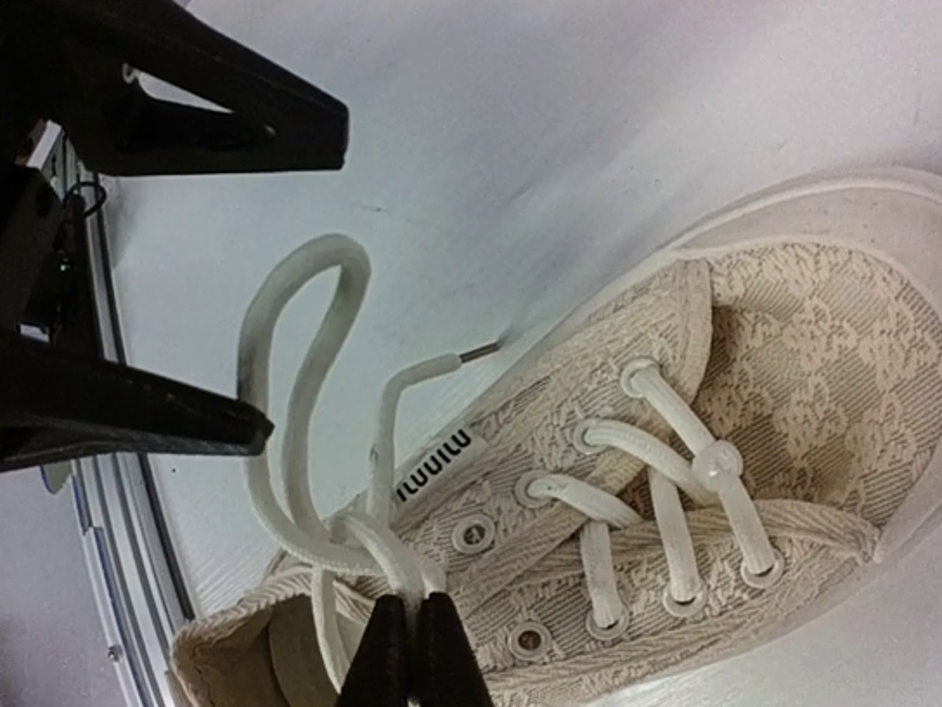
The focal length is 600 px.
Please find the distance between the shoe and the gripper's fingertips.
Around 88mm, I'd say.
